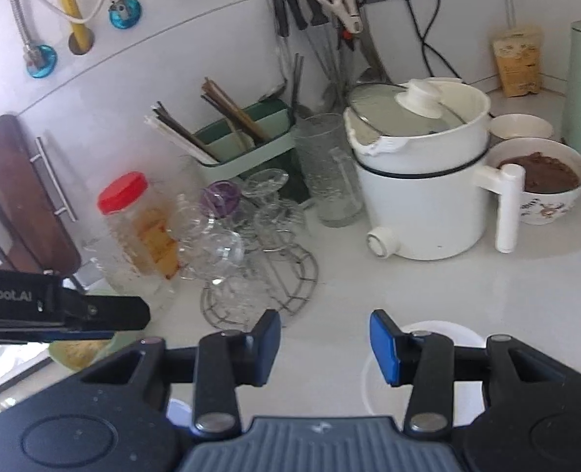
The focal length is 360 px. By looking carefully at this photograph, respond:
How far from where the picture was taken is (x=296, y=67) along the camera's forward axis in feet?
1.67

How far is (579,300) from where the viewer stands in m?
0.30

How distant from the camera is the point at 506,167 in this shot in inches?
12.58

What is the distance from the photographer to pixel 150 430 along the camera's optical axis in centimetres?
5.2

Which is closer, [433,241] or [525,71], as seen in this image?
[433,241]

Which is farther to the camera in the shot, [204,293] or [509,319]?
[204,293]

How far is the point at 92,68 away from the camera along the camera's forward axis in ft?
1.54

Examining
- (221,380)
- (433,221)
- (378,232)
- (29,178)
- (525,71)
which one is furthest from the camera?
(525,71)

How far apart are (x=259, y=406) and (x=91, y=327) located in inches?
9.95

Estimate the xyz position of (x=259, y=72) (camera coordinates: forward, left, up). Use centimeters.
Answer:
(57.1, 5.7, 27.8)

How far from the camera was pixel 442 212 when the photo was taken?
1.235 feet

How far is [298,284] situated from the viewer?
1.553 ft

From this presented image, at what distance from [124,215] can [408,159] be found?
40.4cm

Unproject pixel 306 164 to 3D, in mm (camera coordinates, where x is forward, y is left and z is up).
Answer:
(496, -21, 100)

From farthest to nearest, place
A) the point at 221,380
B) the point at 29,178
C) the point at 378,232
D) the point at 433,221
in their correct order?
the point at 29,178 > the point at 378,232 > the point at 433,221 > the point at 221,380

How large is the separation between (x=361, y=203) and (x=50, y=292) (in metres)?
0.41

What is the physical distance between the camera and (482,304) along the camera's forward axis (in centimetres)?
35.5

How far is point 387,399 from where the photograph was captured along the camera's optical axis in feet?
0.99

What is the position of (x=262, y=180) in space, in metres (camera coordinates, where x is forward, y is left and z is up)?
(0.455, 0.036, 0.071)

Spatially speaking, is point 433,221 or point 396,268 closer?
point 433,221

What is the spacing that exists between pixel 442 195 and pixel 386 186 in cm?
6.3

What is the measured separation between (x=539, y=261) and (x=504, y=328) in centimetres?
11.4

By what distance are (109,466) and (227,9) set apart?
0.61 meters
